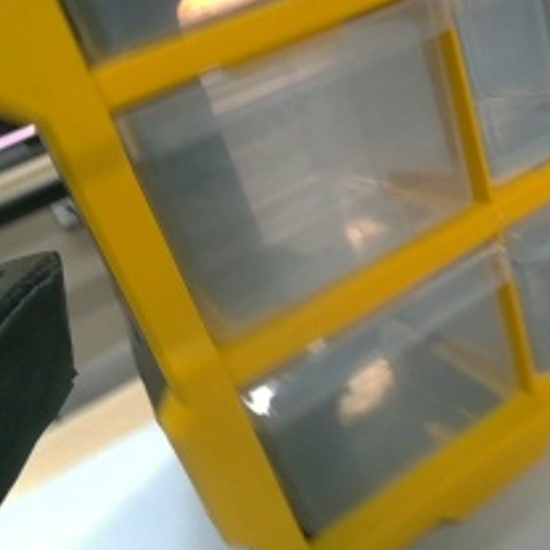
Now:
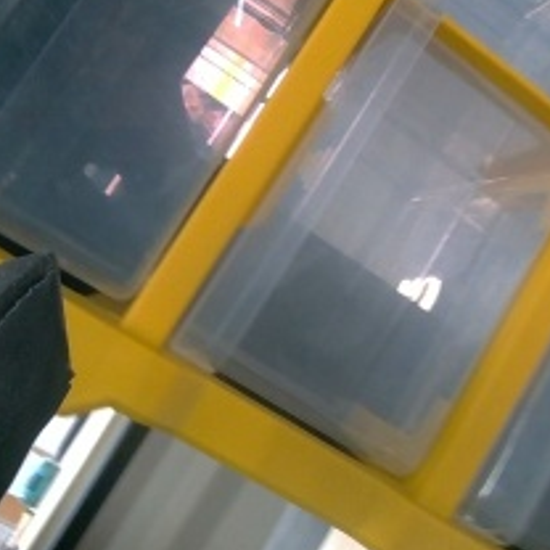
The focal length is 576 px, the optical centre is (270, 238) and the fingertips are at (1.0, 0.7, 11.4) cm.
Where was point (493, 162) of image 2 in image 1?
[406, 172]
